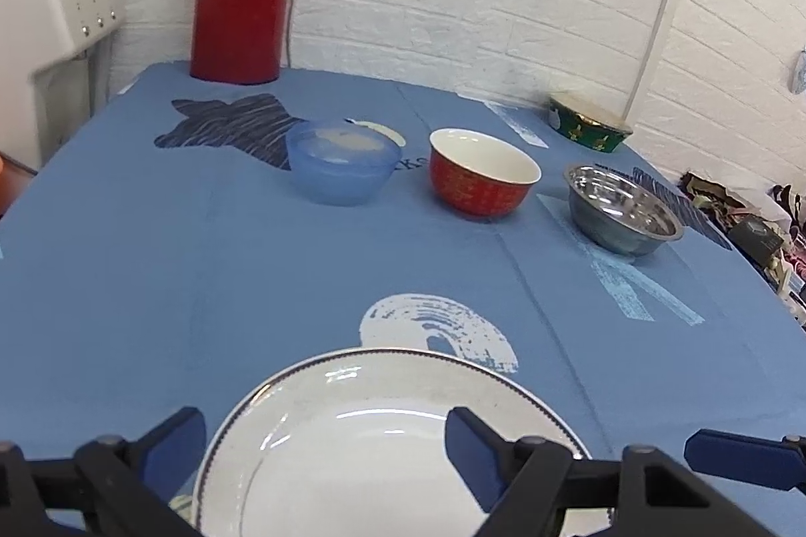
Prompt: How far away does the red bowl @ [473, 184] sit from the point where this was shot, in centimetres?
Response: 40 cm.

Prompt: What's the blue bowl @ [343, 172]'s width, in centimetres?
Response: 9 cm.

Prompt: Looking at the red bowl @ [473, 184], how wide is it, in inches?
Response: 3 in.

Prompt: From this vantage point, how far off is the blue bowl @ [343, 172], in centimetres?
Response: 38 cm.

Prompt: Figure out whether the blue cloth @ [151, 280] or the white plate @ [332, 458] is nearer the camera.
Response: The white plate.

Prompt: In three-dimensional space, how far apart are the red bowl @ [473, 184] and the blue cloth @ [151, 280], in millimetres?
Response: 265 mm.

